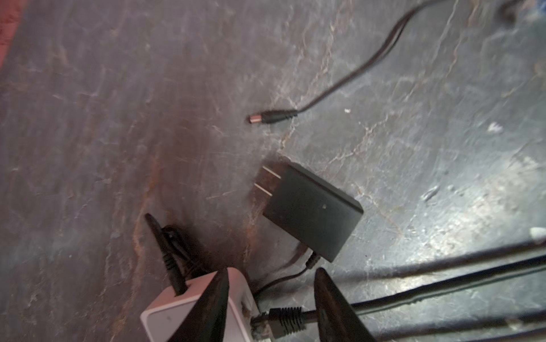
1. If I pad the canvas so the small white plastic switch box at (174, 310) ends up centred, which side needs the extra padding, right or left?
Left
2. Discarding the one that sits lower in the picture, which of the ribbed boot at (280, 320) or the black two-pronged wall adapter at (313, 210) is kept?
The black two-pronged wall adapter
